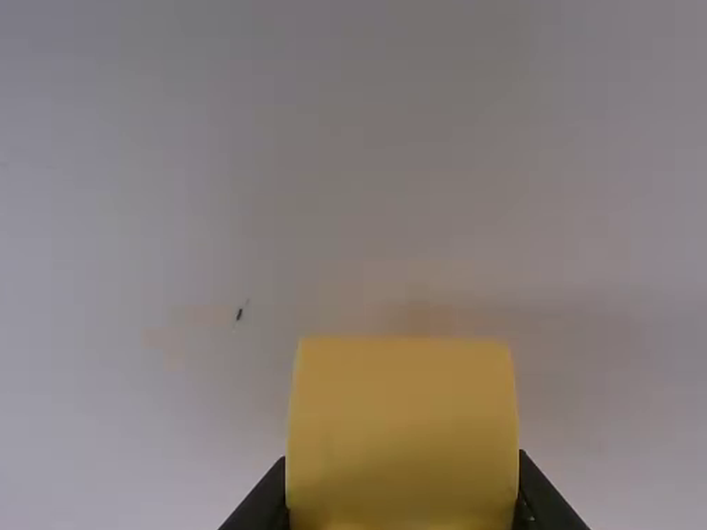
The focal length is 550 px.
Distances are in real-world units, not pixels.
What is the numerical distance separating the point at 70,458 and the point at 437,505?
9.0 cm

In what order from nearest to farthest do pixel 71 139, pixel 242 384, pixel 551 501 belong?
pixel 551 501
pixel 71 139
pixel 242 384

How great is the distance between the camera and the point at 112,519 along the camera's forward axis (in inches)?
5.18

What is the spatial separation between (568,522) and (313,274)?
0.057 meters

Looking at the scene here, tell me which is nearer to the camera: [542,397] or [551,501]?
[551,501]

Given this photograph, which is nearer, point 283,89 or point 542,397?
point 283,89

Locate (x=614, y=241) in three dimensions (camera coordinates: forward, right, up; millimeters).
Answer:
(92, 46, 4)

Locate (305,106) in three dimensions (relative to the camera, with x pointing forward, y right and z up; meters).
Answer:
(0.086, -0.007, 0.024)

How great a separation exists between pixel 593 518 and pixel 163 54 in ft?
0.435

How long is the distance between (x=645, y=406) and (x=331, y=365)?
7.2cm

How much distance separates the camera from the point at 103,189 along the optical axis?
0.094m

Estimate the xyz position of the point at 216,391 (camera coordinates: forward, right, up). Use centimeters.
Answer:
(11.2, -2.8, -2.6)

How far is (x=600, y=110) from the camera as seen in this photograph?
83 mm

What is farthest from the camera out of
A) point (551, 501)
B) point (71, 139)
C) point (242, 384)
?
point (242, 384)

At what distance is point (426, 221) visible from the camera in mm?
93

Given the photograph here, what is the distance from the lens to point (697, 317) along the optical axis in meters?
0.098

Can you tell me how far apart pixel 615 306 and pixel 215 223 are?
74 mm

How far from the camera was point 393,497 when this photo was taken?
7.2 cm

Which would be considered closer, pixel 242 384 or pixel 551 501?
pixel 551 501

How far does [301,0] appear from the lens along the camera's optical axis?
0.260 ft

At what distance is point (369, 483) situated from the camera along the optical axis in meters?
0.073

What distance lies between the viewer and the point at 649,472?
11.7 cm
